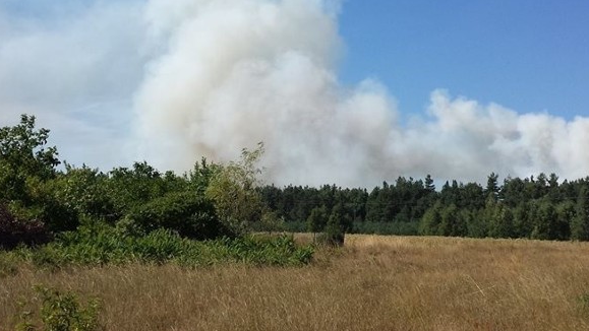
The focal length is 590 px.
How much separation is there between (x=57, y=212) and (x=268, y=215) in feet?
52.5

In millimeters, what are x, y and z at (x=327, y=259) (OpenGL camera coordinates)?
(861, -2495, -15612)

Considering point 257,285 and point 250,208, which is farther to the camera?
point 250,208

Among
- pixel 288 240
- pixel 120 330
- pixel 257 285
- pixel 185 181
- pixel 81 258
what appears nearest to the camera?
pixel 120 330

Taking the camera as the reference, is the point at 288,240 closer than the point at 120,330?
No

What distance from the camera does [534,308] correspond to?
24.0 ft

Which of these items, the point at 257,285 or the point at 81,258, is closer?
the point at 257,285

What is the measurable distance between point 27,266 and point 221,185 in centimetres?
2072

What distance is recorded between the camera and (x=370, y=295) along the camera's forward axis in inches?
329

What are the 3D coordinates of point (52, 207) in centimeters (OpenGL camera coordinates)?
(-859, -150, -2088)

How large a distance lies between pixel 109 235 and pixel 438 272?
1040 centimetres

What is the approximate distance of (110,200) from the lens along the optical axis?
23.6m

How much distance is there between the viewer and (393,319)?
272 inches

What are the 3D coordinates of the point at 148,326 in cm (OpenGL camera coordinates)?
(-161, -178, -650)

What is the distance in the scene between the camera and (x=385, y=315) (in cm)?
708

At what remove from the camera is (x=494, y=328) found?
6.36 m

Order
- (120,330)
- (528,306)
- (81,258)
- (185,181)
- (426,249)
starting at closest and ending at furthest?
(120,330) < (528,306) < (81,258) < (426,249) < (185,181)

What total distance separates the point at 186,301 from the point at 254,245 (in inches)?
418

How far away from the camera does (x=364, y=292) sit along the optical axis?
8.66 m

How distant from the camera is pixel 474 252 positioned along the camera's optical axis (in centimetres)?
2092

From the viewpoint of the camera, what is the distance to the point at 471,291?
29.4ft

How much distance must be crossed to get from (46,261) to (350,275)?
6.41m

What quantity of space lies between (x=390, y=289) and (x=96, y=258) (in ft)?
22.9
